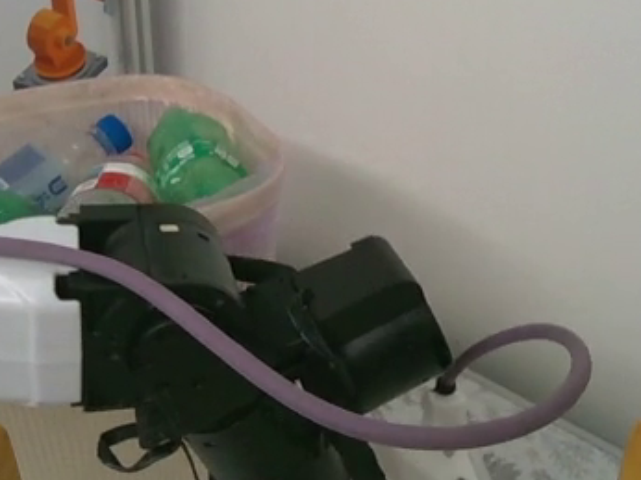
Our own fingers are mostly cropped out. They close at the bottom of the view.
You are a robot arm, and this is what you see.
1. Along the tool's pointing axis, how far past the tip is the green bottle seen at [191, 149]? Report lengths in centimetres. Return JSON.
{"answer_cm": 39.2}
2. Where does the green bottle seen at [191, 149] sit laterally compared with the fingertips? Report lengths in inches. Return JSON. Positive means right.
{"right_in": -3.3}
